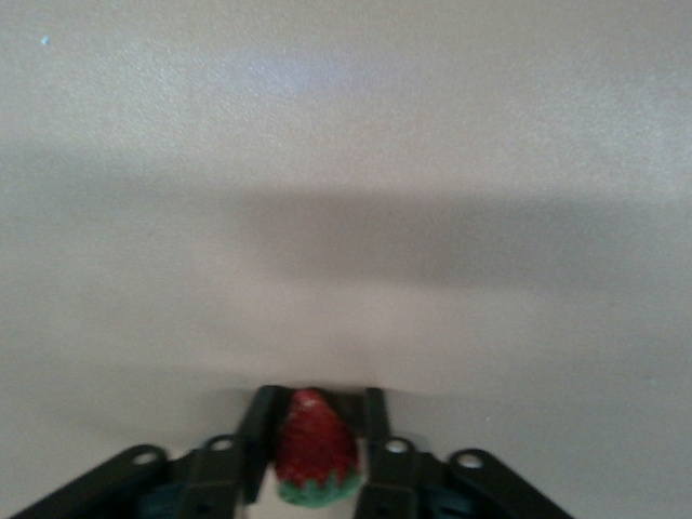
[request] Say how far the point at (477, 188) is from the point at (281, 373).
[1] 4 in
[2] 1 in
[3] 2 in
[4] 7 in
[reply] 1
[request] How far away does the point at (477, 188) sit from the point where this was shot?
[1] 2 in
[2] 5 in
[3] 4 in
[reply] 2
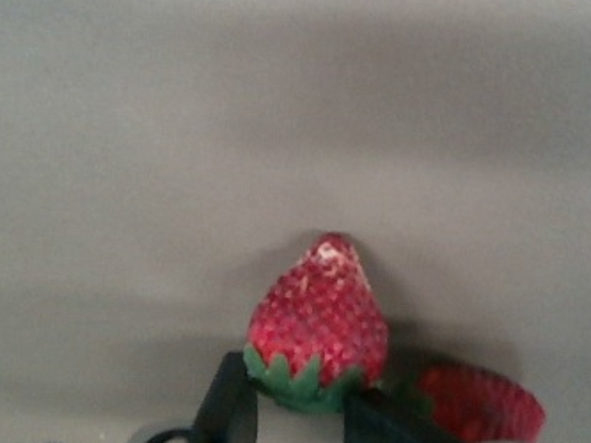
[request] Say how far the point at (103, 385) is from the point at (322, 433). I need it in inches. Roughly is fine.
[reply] 2 in.
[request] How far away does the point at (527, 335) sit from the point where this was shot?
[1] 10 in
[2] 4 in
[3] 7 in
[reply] 3
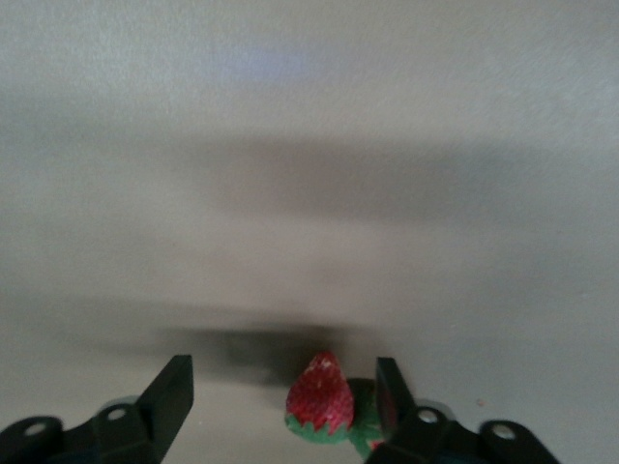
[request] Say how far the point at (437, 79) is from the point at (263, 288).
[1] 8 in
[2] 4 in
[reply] 2
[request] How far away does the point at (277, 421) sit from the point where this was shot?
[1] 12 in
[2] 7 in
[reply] 2
